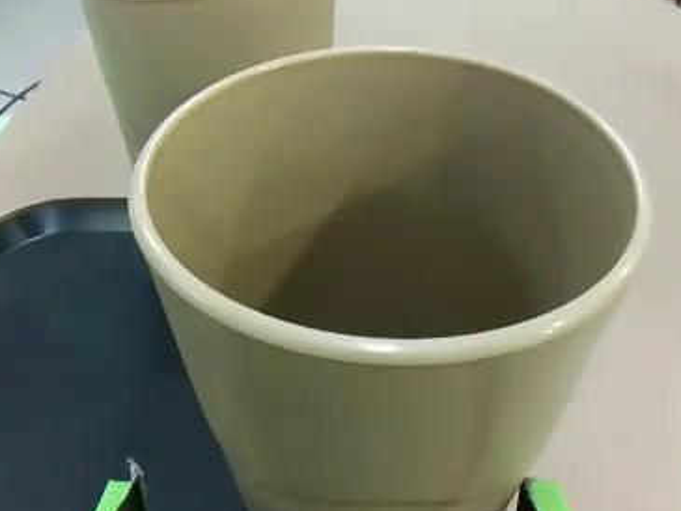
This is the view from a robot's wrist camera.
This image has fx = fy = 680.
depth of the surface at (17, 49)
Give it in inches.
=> 101.5 inches.
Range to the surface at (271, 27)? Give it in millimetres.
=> Roughly 186 millimetres.
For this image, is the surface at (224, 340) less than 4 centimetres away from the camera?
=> No
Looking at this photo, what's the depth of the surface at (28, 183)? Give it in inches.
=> I'd say 15.0 inches.
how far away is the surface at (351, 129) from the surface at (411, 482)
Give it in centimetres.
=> I get 7.8 centimetres.
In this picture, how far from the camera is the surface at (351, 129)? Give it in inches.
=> 5.8 inches or so.
